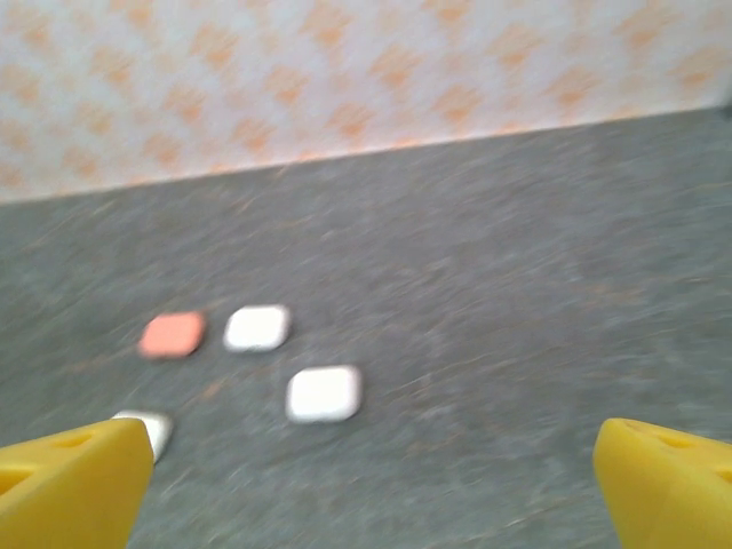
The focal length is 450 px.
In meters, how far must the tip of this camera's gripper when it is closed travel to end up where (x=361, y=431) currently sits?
0.280

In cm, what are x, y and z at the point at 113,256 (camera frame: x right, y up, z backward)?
(-32.9, 1.8, -57.0)

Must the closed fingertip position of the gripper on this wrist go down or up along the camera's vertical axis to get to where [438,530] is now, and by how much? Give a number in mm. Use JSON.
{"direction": "down", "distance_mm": 141}

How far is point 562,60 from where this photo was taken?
531 mm

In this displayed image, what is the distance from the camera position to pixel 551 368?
0.360m

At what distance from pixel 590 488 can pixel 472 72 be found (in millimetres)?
465

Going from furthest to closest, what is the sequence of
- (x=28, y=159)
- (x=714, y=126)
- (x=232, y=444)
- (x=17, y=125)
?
(x=28, y=159) → (x=17, y=125) → (x=714, y=126) → (x=232, y=444)

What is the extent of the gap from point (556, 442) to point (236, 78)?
544mm

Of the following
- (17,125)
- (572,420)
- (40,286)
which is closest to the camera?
(572,420)

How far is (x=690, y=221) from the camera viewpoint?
43.0 centimetres

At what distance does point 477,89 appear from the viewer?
0.564 meters

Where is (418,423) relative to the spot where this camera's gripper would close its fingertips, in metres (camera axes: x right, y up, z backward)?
(0.037, -0.086, -0.259)

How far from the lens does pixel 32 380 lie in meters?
0.460

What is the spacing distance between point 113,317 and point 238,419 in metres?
0.219

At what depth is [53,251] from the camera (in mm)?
605

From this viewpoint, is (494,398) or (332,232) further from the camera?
(332,232)

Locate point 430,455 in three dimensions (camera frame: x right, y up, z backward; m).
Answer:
(0.045, -0.139, -0.334)

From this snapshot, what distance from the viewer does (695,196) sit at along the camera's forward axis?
1.471 feet

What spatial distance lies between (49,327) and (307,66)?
1.419 feet

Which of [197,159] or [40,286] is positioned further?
[197,159]

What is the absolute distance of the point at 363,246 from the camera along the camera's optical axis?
494 millimetres

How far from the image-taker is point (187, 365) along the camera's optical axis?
0.433 metres

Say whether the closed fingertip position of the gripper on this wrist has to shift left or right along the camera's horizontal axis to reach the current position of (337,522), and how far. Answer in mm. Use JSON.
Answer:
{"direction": "left", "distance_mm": 24}

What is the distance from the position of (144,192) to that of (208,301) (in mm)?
277

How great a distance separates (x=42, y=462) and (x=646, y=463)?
0.101 m

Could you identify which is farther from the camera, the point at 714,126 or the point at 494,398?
the point at 714,126

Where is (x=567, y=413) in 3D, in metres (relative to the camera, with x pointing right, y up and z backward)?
(0.149, -0.108, -0.335)
